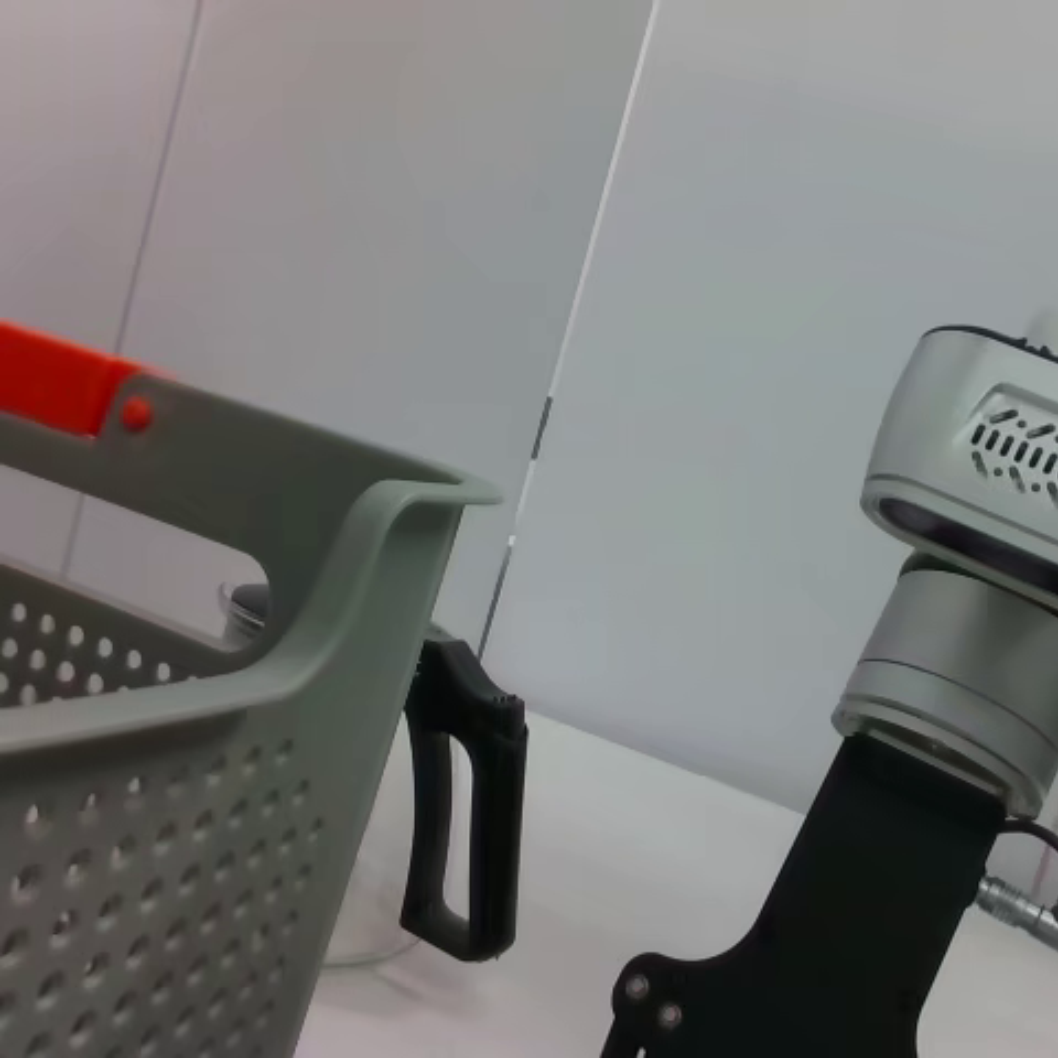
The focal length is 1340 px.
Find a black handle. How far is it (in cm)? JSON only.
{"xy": [452, 704], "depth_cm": 46.2}
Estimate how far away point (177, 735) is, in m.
0.221
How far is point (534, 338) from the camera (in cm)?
85.4
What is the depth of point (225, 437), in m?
0.353
